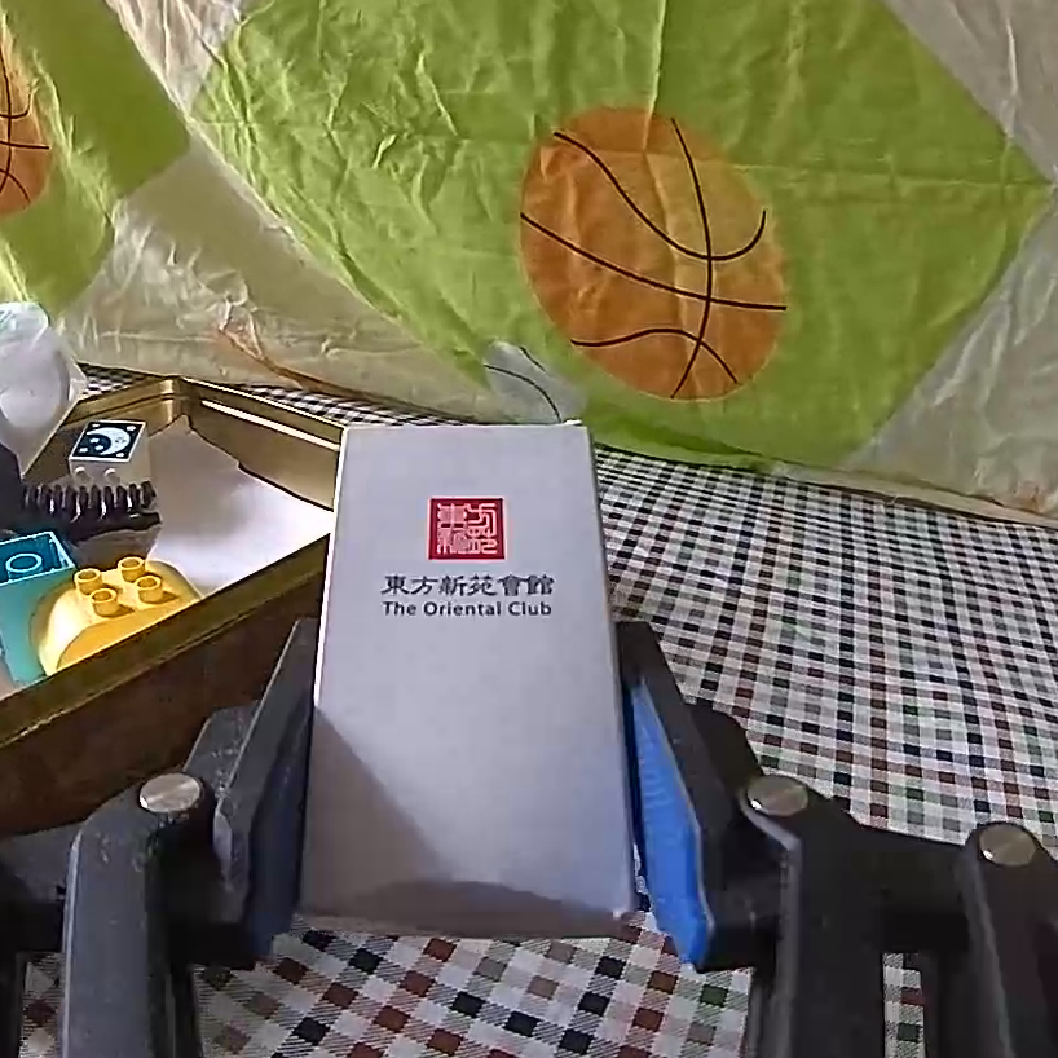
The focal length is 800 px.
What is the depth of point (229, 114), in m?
0.476
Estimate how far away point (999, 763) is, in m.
0.228
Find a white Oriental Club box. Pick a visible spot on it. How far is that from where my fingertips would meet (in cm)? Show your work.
Where the fingertips would meet: pixel (473, 656), depth: about 12.9 cm
White Oriental Club box: pixel (468, 780), depth: about 9.2 cm
Ahead = object depth - fingertip depth = 9.2 - 12.9 = -3.7 cm
Right of the fingertips: about -0.1 cm
Down from the fingertips: about 0.6 cm
Total distance = sqrt(ahead^2 + right^2 + down^2) = sqrt((-3.7)^2 + (-0.1)^2 + 0.6^2) = 3.7 cm
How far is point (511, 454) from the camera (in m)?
0.124
